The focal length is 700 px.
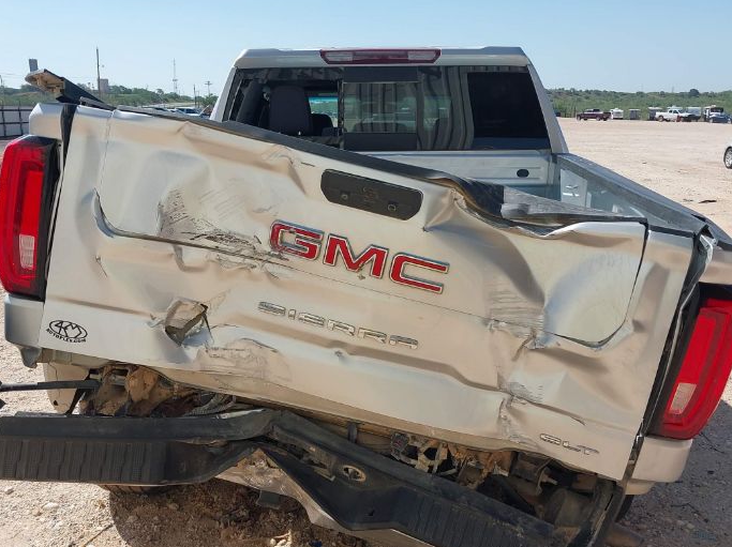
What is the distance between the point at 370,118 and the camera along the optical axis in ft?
15.7

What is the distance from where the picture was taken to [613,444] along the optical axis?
2406 millimetres

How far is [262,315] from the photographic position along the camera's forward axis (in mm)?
2437

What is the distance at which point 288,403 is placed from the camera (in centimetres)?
256

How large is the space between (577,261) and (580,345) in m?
0.28

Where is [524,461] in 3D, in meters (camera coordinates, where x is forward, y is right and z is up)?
(2.68, 0.60, -0.72)

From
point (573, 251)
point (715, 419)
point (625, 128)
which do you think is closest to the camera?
point (573, 251)

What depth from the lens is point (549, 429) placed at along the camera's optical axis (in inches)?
94.8

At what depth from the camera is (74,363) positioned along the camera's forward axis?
2575mm

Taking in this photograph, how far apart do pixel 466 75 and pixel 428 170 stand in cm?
259

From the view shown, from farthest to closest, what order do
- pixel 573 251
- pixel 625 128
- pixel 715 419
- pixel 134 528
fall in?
pixel 625 128
pixel 715 419
pixel 134 528
pixel 573 251

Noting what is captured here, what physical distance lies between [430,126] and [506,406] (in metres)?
2.81

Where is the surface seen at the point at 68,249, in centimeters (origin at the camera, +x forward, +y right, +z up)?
(245, -106, 8)

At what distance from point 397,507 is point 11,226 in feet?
5.57

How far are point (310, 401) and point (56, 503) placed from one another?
1.97 meters

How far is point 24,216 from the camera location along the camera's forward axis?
2474 millimetres

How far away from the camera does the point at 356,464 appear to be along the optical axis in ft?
8.31

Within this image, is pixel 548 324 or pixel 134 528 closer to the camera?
pixel 548 324

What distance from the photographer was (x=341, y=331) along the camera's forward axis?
95.1 inches

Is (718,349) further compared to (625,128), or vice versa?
(625,128)

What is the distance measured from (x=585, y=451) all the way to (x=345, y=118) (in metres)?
3.02

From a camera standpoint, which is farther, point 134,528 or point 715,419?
point 715,419

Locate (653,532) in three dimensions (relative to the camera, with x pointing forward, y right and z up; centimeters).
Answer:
(368, 149, -135)
